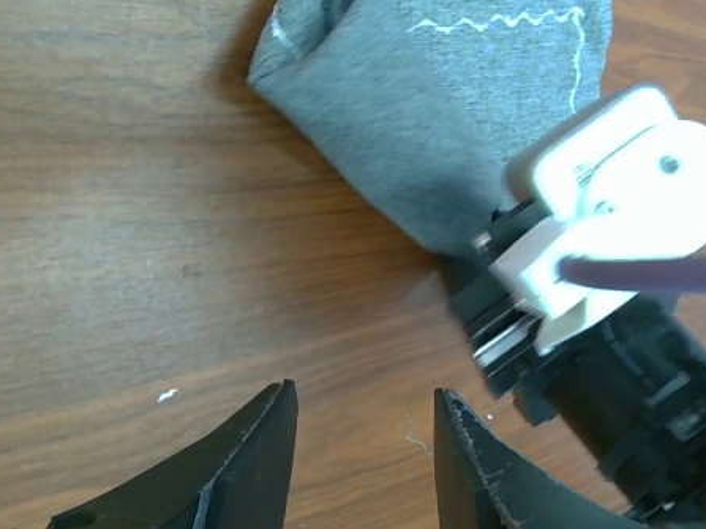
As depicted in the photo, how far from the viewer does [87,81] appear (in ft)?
0.710

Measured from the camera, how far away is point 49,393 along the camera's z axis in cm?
23.8

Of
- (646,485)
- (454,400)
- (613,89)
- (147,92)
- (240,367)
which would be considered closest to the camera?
(454,400)

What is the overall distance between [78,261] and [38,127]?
4.8 cm

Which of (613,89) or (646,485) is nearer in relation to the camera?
(646,485)

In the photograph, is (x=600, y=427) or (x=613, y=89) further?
(x=613, y=89)

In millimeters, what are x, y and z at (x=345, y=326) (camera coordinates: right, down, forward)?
(-4, 31, 305)

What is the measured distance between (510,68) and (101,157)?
0.201m

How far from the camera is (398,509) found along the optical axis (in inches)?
14.42

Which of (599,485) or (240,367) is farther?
(599,485)

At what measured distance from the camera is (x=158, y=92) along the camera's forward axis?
0.229 metres

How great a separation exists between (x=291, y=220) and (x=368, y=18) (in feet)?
0.290

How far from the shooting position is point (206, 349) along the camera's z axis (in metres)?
0.268

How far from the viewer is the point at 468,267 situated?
285mm

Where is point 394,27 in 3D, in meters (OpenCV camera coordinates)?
(0.017, -0.094, 0.248)

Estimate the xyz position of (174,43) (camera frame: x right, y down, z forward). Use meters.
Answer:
(-0.063, -0.079, 0.228)

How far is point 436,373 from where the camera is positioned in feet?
1.151

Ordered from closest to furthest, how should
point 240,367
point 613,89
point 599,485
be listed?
point 240,367 → point 613,89 → point 599,485

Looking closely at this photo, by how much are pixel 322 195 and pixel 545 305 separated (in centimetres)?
14.4

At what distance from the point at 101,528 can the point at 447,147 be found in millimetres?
233

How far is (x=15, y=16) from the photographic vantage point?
201 mm

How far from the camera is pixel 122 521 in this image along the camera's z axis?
0.070m

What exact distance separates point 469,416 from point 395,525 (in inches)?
11.22
